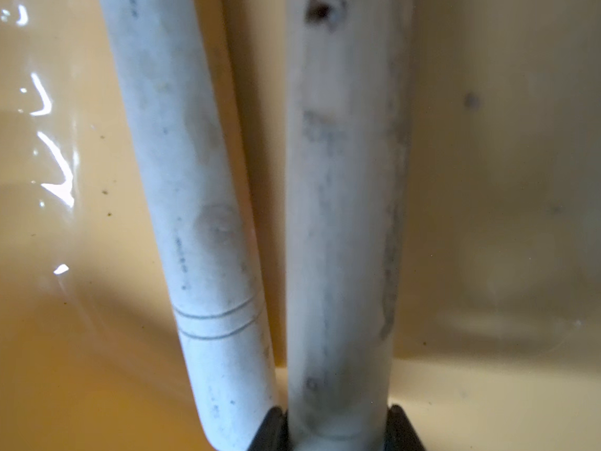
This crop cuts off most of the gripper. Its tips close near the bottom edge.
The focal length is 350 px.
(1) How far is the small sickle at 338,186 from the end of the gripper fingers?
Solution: 6.8cm
